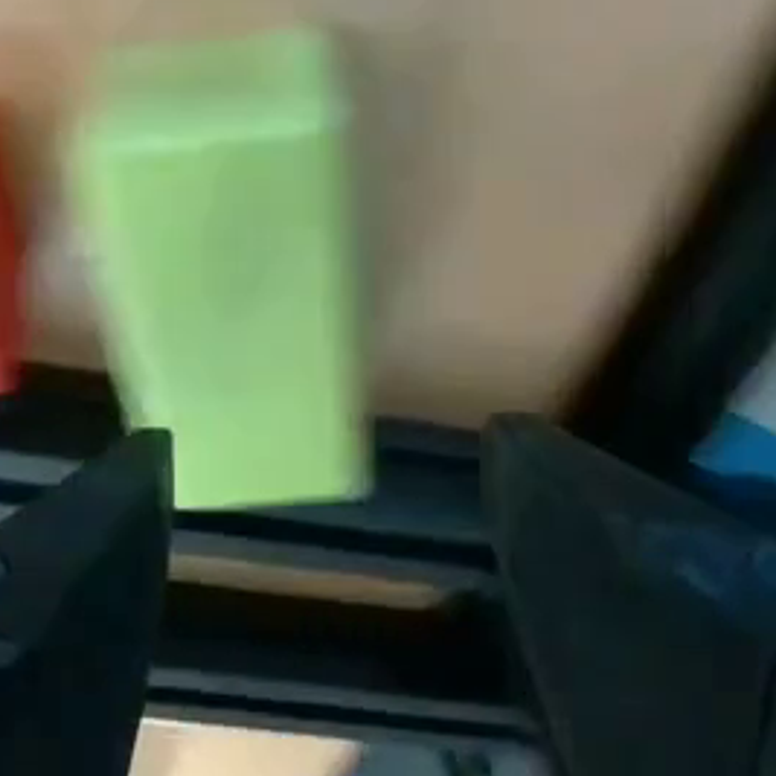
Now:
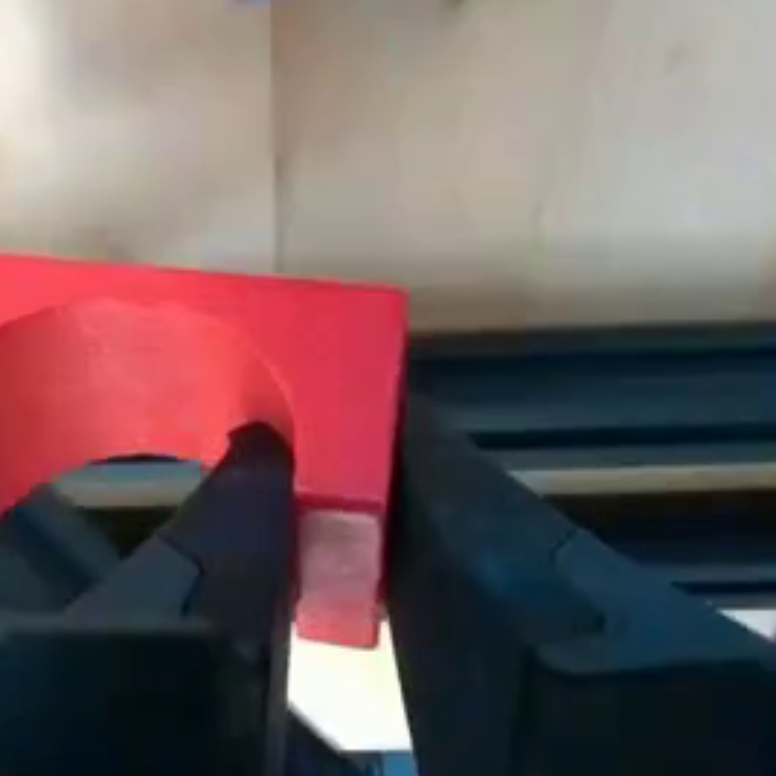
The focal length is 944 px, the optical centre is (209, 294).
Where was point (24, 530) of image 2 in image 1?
moved
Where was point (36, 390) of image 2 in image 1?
moved
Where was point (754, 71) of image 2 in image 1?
hidden
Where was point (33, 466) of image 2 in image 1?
moved
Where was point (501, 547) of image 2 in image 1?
on the gripper
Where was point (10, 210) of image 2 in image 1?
out of view
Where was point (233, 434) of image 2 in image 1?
on the gripper
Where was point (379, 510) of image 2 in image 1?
on the gripper
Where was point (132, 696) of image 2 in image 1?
on the gripper
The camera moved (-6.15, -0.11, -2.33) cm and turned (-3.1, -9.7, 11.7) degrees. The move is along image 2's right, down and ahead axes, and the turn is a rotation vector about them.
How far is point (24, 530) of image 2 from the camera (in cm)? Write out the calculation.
Match in image 1: it moved, so can't triangulate
Depth ≈ 15.9 cm
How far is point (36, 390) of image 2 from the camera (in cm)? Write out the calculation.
Match in image 1: it moved, so can't triangulate
Depth ≈ 11.0 cm
